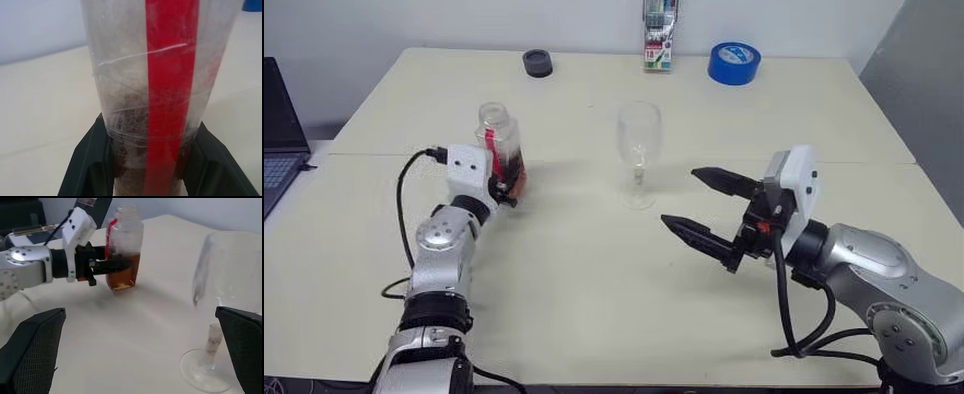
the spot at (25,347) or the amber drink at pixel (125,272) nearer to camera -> the spot at (25,347)
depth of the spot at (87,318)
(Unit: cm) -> 37.1 centimetres
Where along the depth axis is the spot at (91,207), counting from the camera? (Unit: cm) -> 86.3 centimetres
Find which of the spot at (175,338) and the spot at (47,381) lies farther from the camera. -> the spot at (175,338)
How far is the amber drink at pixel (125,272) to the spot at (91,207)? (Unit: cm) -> 58.2 centimetres
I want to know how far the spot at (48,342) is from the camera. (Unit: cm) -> 7.8 centimetres
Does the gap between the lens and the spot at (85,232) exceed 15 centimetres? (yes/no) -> yes
